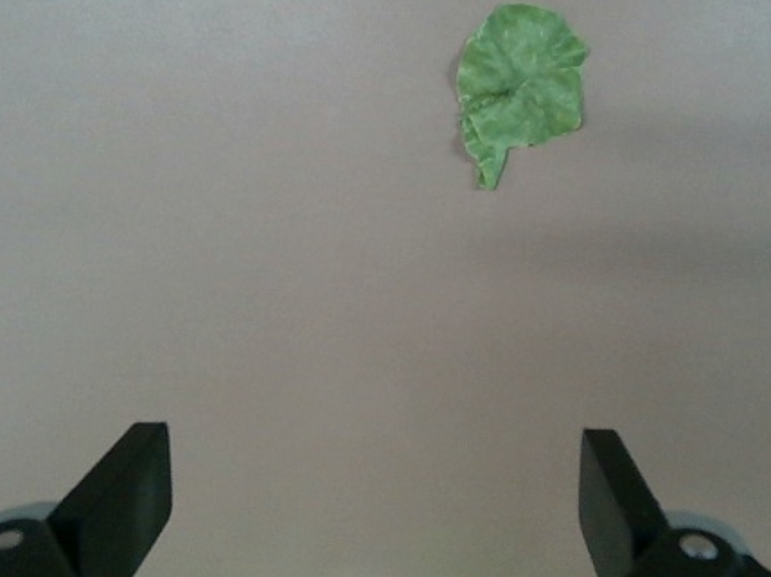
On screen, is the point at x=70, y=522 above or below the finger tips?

The point at x=70, y=522 appears below the finger tips in the image.

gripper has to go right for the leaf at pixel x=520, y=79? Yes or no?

Yes

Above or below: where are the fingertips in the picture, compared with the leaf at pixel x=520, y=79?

The fingertips appear below the leaf at pixel x=520, y=79 in the picture.

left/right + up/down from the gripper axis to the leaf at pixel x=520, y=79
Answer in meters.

The gripper should go 0.09 m to the right and 0.12 m up.

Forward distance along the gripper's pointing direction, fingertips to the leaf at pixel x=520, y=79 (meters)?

The leaf at pixel x=520, y=79 is 0.40 m ahead.

